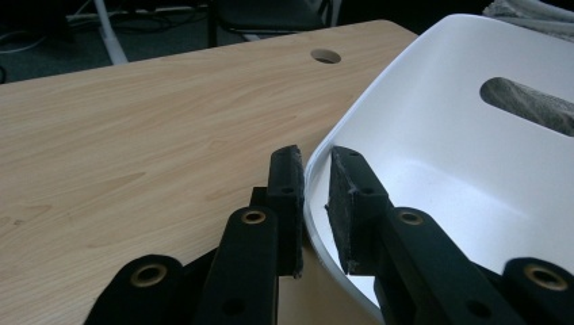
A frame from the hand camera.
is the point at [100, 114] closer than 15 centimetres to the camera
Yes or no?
no
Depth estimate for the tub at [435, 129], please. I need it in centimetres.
The tub at [435, 129] sits about 27.2 centimetres away.
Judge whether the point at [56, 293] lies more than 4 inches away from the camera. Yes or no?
yes
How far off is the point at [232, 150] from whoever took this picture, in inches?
Maybe 11.7 inches.
